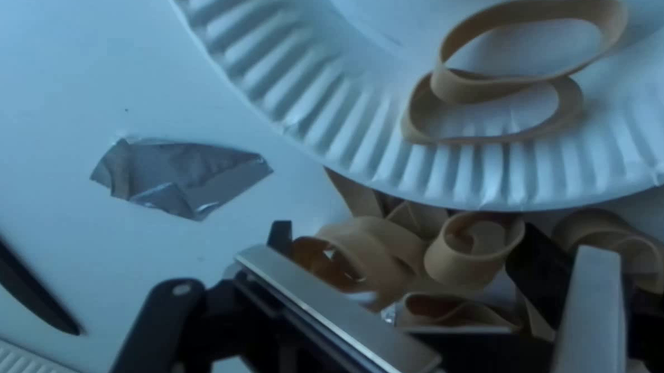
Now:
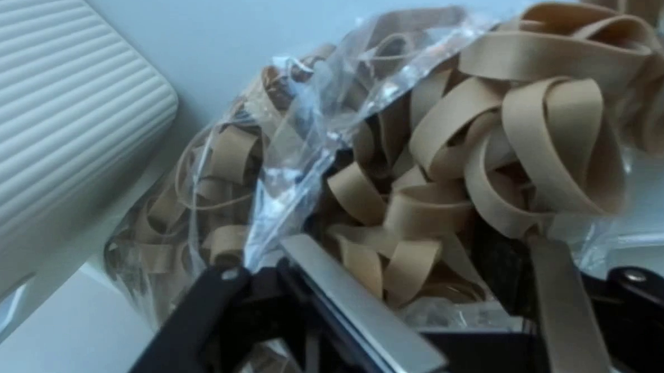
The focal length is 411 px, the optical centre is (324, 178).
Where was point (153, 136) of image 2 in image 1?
out of view
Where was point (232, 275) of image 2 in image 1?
on the gripper
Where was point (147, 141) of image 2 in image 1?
out of view
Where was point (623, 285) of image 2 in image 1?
on the gripper
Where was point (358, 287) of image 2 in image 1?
on the gripper
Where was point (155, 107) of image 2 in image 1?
out of view
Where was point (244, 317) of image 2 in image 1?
on the gripper
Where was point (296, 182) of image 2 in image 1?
out of view
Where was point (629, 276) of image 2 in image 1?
on the gripper
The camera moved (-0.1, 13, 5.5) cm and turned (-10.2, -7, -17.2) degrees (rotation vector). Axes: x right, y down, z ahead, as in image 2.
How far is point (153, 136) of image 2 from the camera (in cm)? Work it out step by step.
In image 1: out of view, so can't triangulate
Estimated depth ≈ 22.0 cm
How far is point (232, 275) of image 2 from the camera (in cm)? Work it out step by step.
In image 1: it moves with the camera, so can't triangulate
Estimated depth ≈ 11.0 cm
